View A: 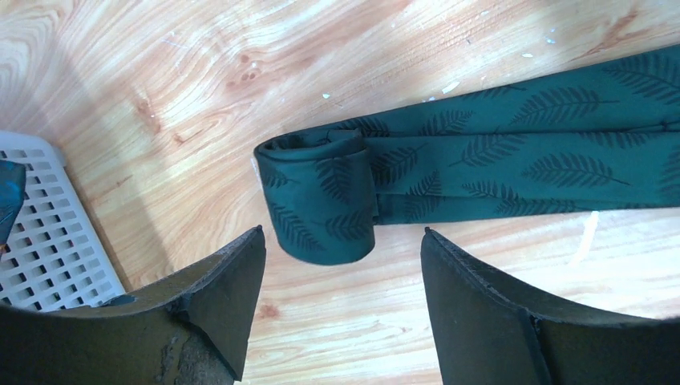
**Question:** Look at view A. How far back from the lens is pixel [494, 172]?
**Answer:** ~0.176 m.

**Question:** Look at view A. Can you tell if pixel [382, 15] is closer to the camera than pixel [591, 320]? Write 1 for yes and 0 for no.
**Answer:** 0

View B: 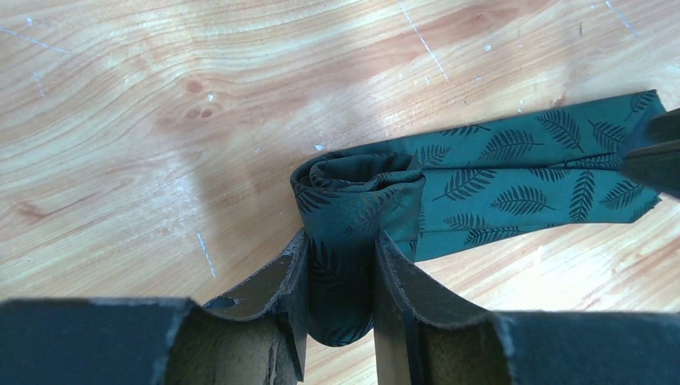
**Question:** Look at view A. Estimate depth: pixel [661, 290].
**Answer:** ~0.175 m.

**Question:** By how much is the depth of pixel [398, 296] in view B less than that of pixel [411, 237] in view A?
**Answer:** 0.129 m.

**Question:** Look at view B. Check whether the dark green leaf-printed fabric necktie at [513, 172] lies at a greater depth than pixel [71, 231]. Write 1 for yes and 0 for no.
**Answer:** 1

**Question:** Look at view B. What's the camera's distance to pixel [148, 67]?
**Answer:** ~0.135 m.

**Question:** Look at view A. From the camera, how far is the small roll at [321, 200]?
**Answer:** ~0.164 m.

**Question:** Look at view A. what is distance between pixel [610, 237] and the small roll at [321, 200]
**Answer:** ~0.149 m.

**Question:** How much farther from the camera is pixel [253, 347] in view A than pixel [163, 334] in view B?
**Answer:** 0.242 m.

